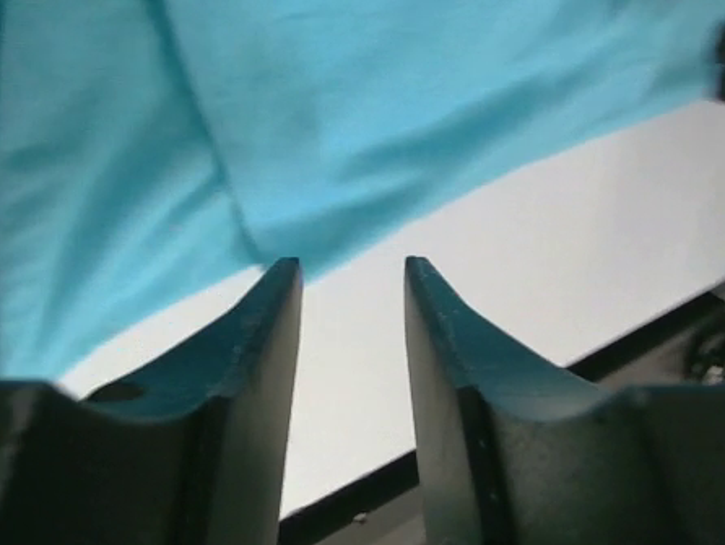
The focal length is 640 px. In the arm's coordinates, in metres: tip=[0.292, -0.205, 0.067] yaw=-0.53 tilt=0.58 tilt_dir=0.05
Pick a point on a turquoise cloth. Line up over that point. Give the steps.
Turquoise cloth: at (182, 44)
Spot straight below the gripper: (272, 175)
Error right in the image ≈ -0.020 m
Error up in the image ≈ 0.042 m
Image right, in the arm's axes = (cos(yaw), sin(yaw)) = (cos(-0.53), sin(-0.53)) = (0.863, -0.506)
Image up, in the arm's axes = (-sin(yaw), cos(yaw)) = (0.506, 0.863)
Move = error right × image right + error up × image up = -0.020 × (0.863, -0.506) + 0.042 × (0.506, 0.863) = (0.004, 0.046) m
Goal = tip + move = (0.292, -0.205) + (0.004, 0.046) = (0.296, -0.159) m
Length of the move = √(0.004² + 0.046²) = 0.046 m
Lined up to begin with (within 0.02 m)? 0.046 ≥ 0.02, so no
